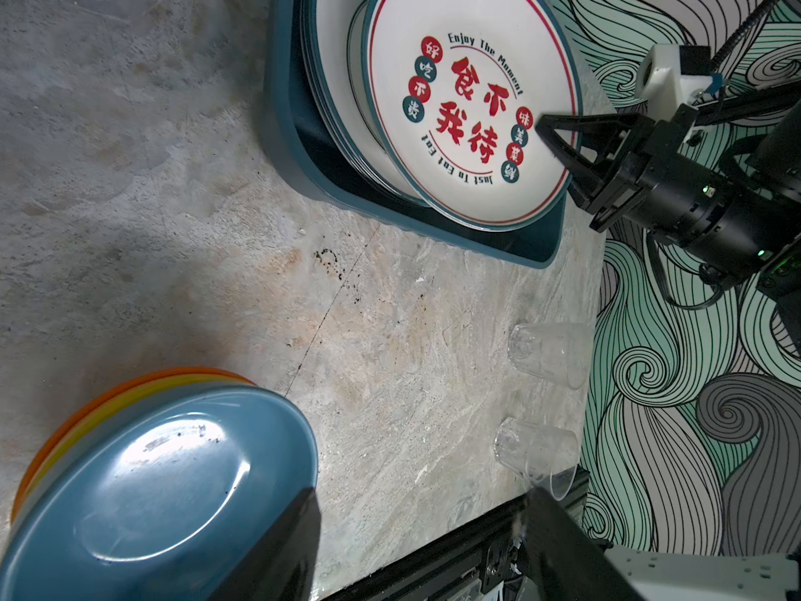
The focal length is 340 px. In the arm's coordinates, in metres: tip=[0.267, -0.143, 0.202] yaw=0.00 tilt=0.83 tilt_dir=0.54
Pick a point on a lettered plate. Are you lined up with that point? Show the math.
Lettered plate: pixel (469, 114)
Going straight down, the gripper lands at: (277, 407)
Error right in the image ≈ 0.164 m
Error up in the image ≈ 0.185 m
Image right, in the arm's axes = (cos(yaw), sin(yaw)) = (cos(0.00), sin(0.00)) = (1.000, 0.000)
Image up, in the arm's axes = (-sin(yaw), cos(yaw)) = (0.000, 1.000)
Move = error right × image right + error up × image up = 0.164 × (1.000, 0.000) + 0.185 × (0.000, 1.000) = (0.164, 0.185) m
New position = tip + move = (0.267, -0.143) + (0.164, 0.185) = (0.431, 0.042) m
Length of the move = √(0.164² + 0.185²) = 0.247 m
Lined up (within 0.02 m)? 0.247 ≥ 0.02, so no
